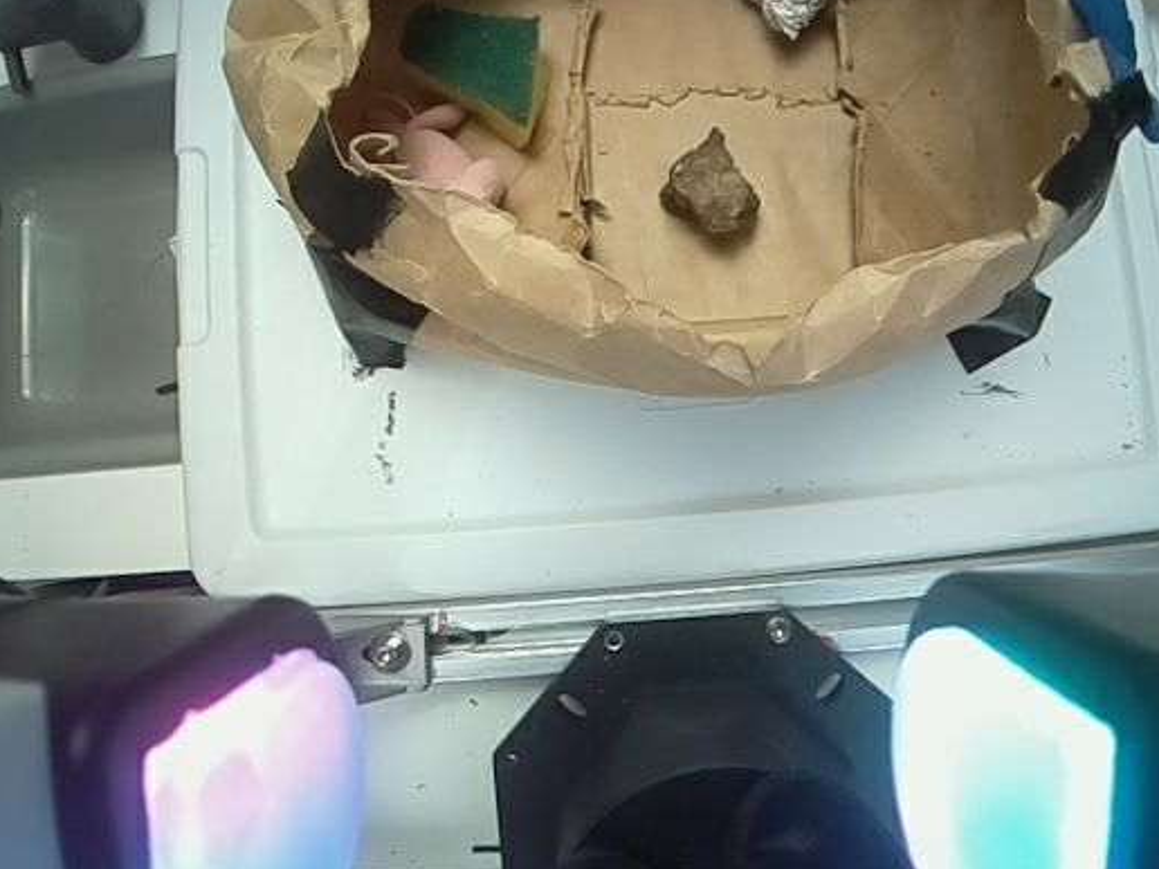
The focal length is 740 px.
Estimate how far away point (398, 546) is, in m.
0.28
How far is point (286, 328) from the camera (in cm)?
29.1
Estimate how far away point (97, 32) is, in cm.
31.8
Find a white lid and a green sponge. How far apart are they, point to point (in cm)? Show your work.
White lid: pixel (708, 474), depth ≈ 27.7 cm
Green sponge: pixel (472, 50), depth ≈ 26.9 cm
Gap across the image ≈ 17.9 cm
Depth gap = 27.7 - 26.9 = 0.8 cm
Straight-line distance = √(gap across the image² + depth gap²) = √(17.9² + 0.8²) = 17.9 cm
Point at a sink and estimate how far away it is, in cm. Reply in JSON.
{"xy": [37, 279], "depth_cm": 37.0}
